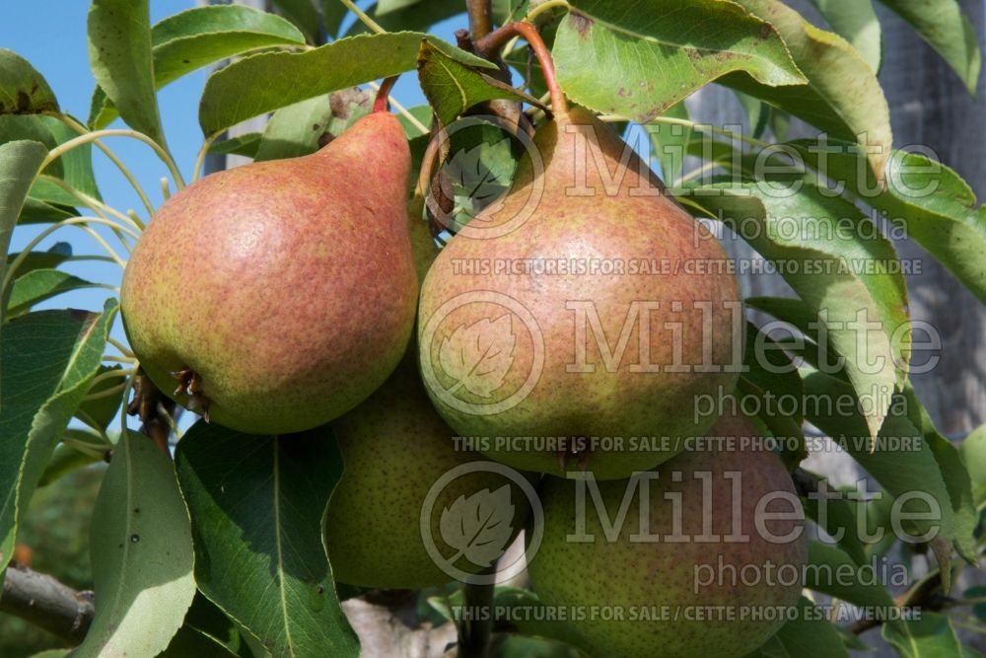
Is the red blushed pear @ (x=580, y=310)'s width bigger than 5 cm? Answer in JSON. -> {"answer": true}
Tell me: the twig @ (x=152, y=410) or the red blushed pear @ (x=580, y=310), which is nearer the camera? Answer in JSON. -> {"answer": "red blushed pear"}
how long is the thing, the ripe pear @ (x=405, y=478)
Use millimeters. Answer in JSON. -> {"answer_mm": 87}
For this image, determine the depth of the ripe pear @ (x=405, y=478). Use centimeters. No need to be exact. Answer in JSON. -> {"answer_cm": 37}
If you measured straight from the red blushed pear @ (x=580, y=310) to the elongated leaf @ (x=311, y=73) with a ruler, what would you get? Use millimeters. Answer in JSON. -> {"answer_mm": 89}
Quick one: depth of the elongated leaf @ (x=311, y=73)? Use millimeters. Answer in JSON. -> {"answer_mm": 372}
